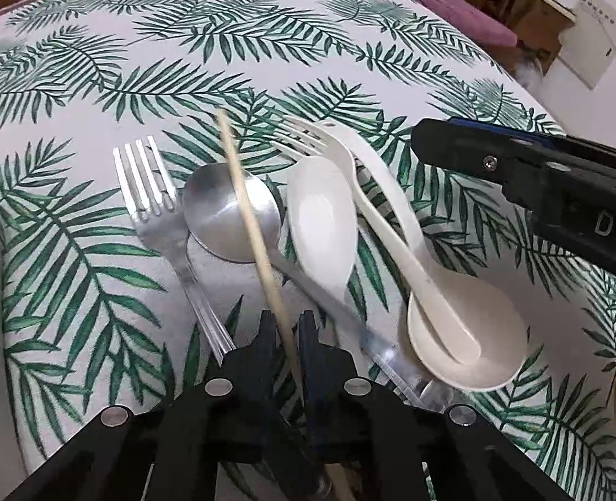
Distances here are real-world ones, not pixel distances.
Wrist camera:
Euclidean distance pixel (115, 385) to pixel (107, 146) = 5.3 inches
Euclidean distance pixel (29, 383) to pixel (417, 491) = 5.8 inches
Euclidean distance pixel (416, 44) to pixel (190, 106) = 10.3 inches
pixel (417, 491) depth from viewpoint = 1.9 inches
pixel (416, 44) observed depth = 12.1 inches
